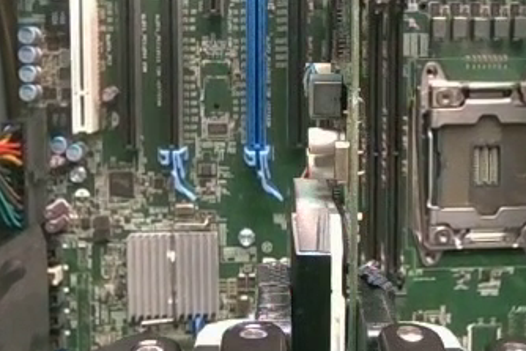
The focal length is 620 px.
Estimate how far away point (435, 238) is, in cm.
31.0
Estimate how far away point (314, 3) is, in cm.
30.4
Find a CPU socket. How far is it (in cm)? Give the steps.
Location: (484, 155)
Edges: (484, 82), (484, 249)
Apparent span = 249 - 82 = 167 px
True span: about 8.4 cm
Depth = focal length * true span / apparent span = 620 * 8.4 / 167 = 31.2 cm
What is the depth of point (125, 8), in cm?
29.2
